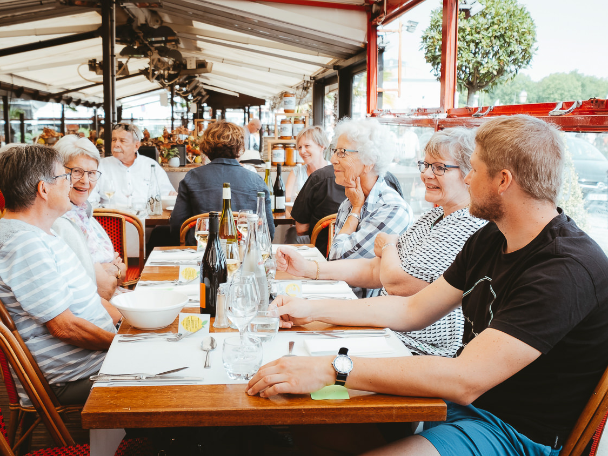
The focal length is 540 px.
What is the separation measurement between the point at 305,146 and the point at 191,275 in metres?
2.88

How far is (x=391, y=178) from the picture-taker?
11.2ft

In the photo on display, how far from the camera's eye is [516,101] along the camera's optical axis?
10.0 ft

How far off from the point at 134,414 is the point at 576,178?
203 centimetres

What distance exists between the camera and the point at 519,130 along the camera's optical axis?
4.57 feet

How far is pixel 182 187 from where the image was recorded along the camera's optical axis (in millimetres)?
3480

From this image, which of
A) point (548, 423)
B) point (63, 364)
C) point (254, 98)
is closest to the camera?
point (548, 423)

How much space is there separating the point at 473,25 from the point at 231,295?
3200mm

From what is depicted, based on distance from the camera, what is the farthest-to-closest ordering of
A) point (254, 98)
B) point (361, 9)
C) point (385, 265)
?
1. point (254, 98)
2. point (361, 9)
3. point (385, 265)

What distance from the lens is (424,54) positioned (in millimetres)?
4702

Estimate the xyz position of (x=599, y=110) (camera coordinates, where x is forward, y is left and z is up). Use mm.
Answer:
(2233, -1155, 462)

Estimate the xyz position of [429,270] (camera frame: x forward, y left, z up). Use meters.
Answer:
(2.04, -0.46, -0.16)

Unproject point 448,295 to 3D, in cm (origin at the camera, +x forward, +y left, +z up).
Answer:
(173, -45, -21)

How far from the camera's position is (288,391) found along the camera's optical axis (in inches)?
45.7

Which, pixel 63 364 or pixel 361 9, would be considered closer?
pixel 63 364

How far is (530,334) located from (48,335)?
139 centimetres

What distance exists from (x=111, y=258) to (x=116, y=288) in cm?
27

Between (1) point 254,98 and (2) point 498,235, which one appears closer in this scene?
(2) point 498,235

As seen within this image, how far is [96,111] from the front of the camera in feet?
68.2

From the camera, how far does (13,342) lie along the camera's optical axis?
1.43 meters

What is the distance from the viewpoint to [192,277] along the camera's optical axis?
2.16m

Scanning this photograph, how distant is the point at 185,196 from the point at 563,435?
2.64 meters

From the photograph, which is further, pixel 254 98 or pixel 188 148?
pixel 254 98
